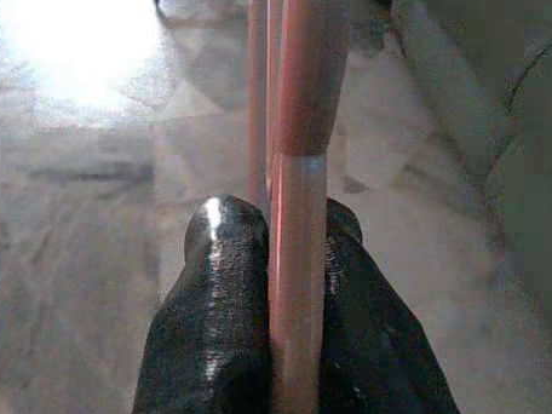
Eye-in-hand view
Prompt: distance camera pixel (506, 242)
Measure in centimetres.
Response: 101.1 cm.

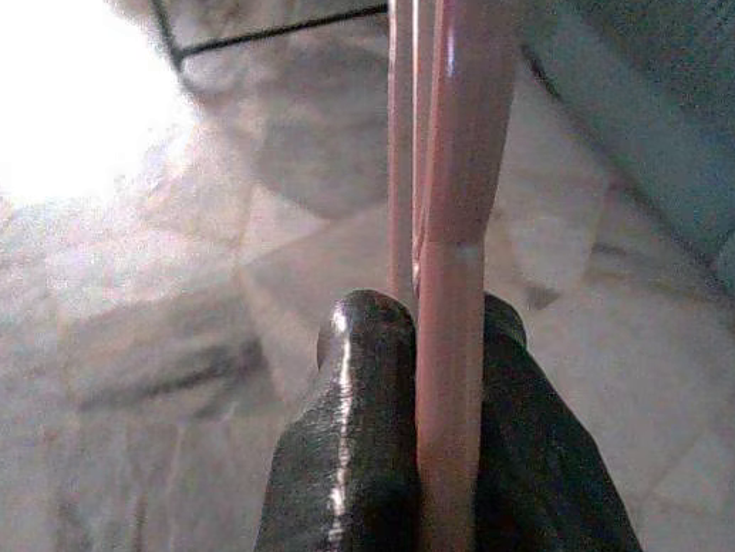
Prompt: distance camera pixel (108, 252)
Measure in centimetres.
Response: 93.3 cm.

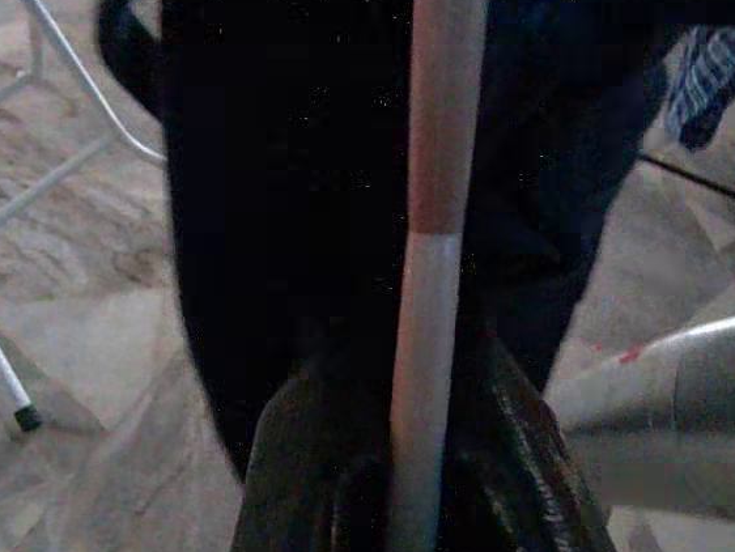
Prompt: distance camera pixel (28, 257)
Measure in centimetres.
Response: 86.7 cm.

